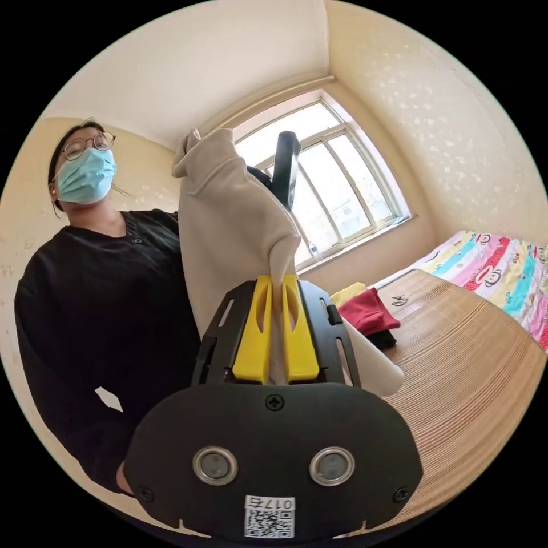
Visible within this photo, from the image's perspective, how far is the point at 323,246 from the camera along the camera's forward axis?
6.716ft

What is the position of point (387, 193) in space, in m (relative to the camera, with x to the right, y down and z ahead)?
(1.463, -1.138, 1.607)

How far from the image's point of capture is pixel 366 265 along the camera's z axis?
5.729 feet

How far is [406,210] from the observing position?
4.855ft

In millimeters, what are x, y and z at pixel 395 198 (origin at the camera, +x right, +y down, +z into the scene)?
(1556, -1057, 1558)

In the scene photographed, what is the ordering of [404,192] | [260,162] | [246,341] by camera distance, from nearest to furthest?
[246,341] → [404,192] → [260,162]

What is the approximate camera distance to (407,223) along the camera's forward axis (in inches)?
58.05

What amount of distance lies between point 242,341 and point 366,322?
88.5cm

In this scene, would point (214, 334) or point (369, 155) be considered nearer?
point (214, 334)

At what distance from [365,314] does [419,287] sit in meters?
0.596

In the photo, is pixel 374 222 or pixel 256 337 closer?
pixel 256 337

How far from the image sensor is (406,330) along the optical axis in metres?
0.720

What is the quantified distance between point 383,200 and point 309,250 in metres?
1.263

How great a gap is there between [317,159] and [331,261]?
1401mm

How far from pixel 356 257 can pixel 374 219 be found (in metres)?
0.620

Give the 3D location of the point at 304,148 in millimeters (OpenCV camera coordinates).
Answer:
(389, -1782, 1706)

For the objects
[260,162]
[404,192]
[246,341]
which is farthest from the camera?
[260,162]

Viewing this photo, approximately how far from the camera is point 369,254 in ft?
5.619

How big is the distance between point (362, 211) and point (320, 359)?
2284mm

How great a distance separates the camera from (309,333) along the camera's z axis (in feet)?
0.249

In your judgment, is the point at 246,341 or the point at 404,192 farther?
the point at 404,192

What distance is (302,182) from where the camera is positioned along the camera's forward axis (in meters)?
1.893

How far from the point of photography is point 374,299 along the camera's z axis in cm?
88.3
